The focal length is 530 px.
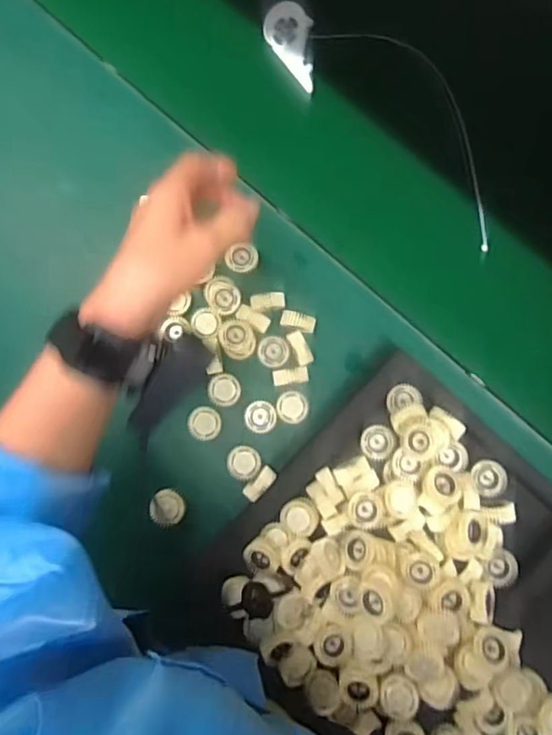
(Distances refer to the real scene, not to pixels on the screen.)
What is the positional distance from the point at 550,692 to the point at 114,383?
0.43 meters

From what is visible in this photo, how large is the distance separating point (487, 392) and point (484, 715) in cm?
26.2

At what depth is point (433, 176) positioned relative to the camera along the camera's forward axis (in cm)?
50.9

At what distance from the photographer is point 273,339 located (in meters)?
0.48

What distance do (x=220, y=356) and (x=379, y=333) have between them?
0.14 metres

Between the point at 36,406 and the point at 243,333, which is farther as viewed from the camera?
the point at 243,333

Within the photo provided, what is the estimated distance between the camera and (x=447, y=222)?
0.51 m

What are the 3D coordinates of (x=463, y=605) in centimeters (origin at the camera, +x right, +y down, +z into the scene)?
(14.6, 18.3, 43.8)

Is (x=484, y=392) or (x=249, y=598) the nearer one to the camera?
(x=249, y=598)

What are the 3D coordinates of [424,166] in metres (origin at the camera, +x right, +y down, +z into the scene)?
(0.145, -0.200, 0.511)

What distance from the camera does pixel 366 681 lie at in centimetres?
44.9

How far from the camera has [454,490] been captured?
0.45m

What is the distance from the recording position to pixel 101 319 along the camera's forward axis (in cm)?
28.2

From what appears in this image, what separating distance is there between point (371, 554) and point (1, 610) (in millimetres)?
302

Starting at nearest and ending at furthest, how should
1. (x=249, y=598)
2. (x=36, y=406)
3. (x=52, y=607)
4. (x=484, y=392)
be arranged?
(x=52, y=607) < (x=36, y=406) < (x=249, y=598) < (x=484, y=392)

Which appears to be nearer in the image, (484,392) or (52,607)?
(52,607)

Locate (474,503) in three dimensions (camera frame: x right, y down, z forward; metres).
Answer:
(0.162, 0.109, 0.451)

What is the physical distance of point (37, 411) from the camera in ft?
0.94

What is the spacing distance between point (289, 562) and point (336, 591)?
0.04 m

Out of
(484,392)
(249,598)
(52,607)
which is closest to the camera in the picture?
(52,607)

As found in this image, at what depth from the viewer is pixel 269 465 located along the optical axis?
0.47 meters

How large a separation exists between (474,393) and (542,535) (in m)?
0.13

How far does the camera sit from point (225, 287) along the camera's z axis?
1.527 feet
